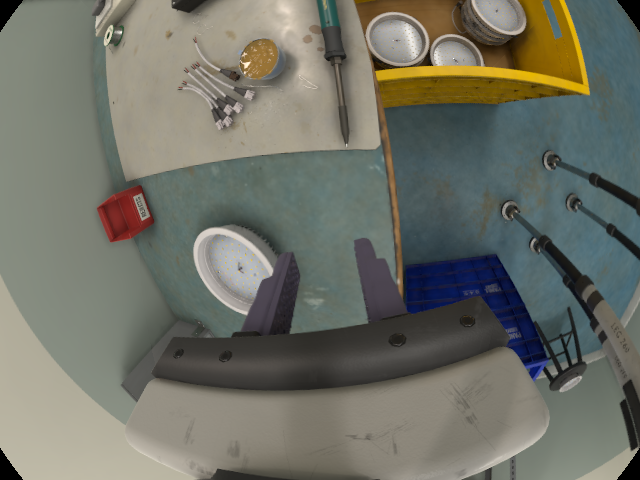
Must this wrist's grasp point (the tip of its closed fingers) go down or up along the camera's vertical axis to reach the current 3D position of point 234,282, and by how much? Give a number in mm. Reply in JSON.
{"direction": "down", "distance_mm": 64}

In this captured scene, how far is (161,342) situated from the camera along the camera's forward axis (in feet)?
1.713

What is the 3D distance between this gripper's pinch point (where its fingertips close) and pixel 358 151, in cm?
15.1

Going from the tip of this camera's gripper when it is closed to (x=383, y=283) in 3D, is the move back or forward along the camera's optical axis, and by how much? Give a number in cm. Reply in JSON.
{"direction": "back", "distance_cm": 5.5}

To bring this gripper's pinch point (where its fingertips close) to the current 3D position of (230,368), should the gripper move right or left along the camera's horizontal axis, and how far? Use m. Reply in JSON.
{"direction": "left", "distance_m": 0.030}

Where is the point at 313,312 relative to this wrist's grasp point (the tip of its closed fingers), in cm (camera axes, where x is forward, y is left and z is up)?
(23.5, 1.5, -11.4)

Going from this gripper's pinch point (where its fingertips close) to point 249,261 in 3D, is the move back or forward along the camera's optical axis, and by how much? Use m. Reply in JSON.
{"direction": "forward", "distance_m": 0.199}

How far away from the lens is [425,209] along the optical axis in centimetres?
96.3

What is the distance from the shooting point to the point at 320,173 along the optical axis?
0.888 ft

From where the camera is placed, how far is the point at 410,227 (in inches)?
40.36

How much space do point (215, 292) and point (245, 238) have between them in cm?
15.8

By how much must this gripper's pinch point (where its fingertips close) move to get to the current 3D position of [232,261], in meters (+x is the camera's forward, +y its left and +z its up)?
(0.212, 0.150, -0.024)

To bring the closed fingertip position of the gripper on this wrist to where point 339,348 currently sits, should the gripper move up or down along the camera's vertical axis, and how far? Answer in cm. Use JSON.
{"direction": "down", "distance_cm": 1.7}

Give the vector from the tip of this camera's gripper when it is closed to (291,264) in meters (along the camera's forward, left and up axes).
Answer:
(-0.014, 0.021, -0.003)

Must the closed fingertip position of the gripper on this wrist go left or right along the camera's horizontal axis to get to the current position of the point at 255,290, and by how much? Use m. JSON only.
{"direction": "left", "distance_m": 0.115}

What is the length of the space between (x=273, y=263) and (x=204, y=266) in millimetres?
148

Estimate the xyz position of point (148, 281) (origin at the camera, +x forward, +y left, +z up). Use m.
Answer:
(0.550, 0.516, -0.125)

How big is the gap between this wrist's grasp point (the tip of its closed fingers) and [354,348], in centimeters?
9.8

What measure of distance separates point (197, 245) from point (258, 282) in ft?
0.388

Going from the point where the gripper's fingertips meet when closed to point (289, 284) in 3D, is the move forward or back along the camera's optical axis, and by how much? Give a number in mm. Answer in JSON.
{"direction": "back", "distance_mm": 27}
